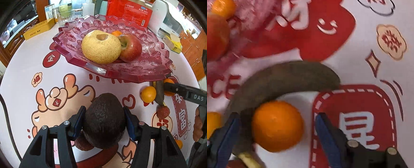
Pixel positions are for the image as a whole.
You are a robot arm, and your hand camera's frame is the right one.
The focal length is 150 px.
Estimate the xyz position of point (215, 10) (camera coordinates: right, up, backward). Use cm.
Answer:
(-13.7, 11.3, -16.3)

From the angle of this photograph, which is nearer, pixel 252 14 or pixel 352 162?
pixel 352 162

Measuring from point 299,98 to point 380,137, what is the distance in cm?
9.7

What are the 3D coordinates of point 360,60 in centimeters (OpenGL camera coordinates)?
(6.0, 2.7, -16.2)

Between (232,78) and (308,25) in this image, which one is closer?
(232,78)

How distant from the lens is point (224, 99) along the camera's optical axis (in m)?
0.150

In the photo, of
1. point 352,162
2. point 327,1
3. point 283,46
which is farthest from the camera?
point 327,1

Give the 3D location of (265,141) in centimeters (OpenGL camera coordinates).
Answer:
(-3.4, -4.8, -10.7)

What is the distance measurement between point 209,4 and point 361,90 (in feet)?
0.961

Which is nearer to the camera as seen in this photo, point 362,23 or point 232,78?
point 232,78

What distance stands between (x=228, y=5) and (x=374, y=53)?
0.713 feet

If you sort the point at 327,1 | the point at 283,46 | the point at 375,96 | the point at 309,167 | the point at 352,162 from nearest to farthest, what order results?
the point at 352,162 → the point at 309,167 → the point at 375,96 → the point at 283,46 → the point at 327,1

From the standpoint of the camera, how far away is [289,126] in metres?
0.108

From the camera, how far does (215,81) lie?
0.517 ft

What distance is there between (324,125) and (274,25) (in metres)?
0.151

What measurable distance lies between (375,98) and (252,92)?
12.7cm

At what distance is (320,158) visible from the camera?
0.128 m

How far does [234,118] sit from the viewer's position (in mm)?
94

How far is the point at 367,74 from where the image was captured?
156 millimetres

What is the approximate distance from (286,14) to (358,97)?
0.487 ft

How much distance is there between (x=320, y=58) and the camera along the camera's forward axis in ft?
0.540

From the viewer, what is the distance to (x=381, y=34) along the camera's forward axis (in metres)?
0.175

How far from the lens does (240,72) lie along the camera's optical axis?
16.1 cm
